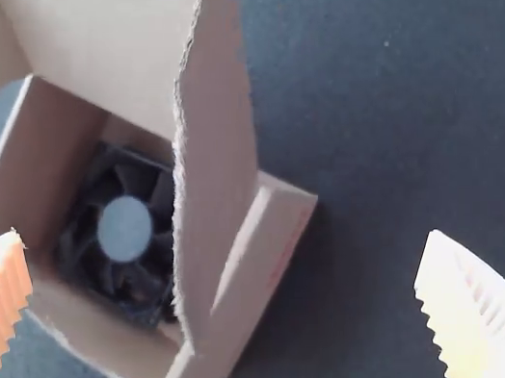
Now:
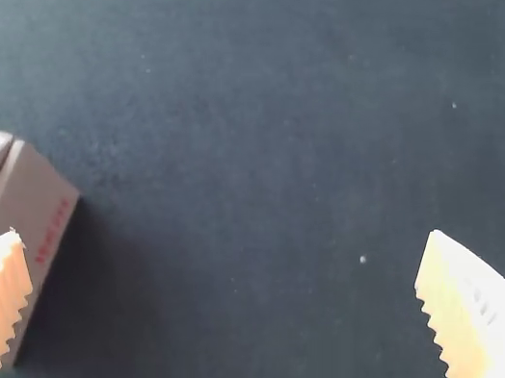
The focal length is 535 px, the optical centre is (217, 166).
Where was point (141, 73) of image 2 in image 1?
[384, 59]
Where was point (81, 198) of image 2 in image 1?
[318, 201]
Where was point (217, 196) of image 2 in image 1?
[460, 215]
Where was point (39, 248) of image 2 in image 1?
[275, 265]
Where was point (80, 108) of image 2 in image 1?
[316, 94]
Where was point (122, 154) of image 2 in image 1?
[366, 155]
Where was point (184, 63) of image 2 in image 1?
[431, 53]
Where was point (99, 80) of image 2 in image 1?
[337, 62]
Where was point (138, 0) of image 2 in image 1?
out of view
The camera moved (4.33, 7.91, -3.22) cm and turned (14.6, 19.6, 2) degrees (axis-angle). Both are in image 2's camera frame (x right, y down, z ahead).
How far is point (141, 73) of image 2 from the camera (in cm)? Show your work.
Same point in image 1: (384, 59)
Lens distortion: too large to triangulate
Estimated depth ~ 36.0 cm
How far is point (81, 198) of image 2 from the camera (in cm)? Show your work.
Same point in image 1: (318, 201)
Lens distortion: small
Corrected for the turn = (318, 201) rotated by (-14.6, -19.6, -2) degrees = (136, 344)
Parallax in y = 344 - 198 = 146 px
Pixels from centre = 344 - 166 = 178 px
Depth = (focal length * move down - pixels from centre * move ahead) / parallax = (535 * 7.91 - 178 * (-3.22)) / 146 = (4231.85 - (-573.16)) / 146 = 4805.01 / 146 = 32.9 cm
